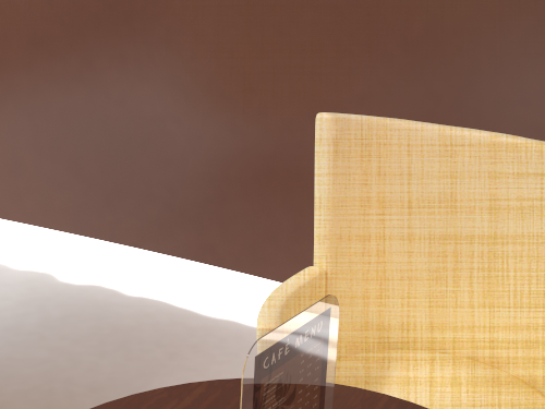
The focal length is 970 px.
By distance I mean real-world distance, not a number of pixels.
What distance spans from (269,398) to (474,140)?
1133mm

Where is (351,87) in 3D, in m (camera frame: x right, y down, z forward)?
(0.26, -0.38, 3.12)

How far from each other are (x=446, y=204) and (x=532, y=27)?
0.84m

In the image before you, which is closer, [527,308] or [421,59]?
[527,308]

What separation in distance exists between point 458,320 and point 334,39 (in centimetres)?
120

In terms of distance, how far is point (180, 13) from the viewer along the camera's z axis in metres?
3.35

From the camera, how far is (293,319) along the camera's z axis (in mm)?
1181

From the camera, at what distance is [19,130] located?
379 centimetres

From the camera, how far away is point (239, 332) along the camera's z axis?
333 centimetres

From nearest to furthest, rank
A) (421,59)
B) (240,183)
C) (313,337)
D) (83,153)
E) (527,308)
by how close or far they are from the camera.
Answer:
(313,337), (527,308), (421,59), (240,183), (83,153)

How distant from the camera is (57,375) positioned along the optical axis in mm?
3035

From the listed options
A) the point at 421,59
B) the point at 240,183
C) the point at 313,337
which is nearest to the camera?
the point at 313,337

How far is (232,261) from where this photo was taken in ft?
11.6

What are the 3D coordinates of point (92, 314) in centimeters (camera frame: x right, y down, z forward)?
(-61, 37, 342)

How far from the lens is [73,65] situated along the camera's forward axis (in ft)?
11.8

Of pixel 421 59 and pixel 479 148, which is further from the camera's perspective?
pixel 421 59

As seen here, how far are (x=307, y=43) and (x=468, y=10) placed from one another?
568 mm

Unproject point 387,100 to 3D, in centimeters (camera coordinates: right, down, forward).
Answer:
(37, -33, 307)

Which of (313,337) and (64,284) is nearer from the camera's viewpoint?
(313,337)

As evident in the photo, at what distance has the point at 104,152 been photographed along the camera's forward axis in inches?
144

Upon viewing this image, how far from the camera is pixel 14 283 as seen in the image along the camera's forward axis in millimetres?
3640

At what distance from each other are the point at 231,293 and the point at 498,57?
4.49 ft

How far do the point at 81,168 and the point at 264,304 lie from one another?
190 centimetres
